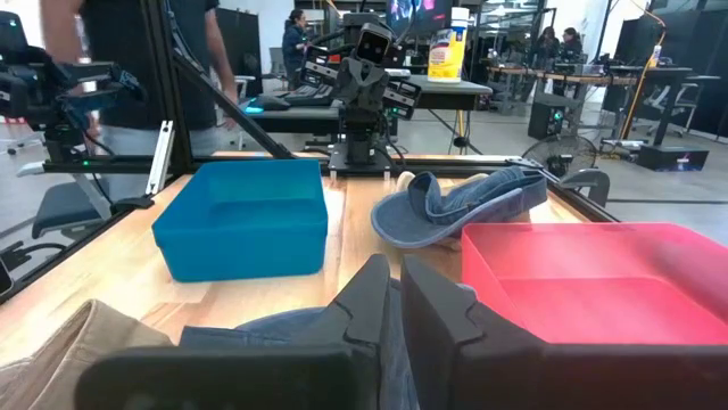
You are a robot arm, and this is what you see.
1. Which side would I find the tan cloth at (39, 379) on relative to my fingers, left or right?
left
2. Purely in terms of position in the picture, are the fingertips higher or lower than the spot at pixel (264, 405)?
higher
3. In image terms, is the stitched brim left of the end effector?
no
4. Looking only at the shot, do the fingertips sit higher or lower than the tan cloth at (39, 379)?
higher
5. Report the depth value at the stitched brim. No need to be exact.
18 inches
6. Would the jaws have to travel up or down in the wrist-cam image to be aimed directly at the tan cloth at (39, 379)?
down
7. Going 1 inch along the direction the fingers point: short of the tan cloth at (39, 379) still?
yes
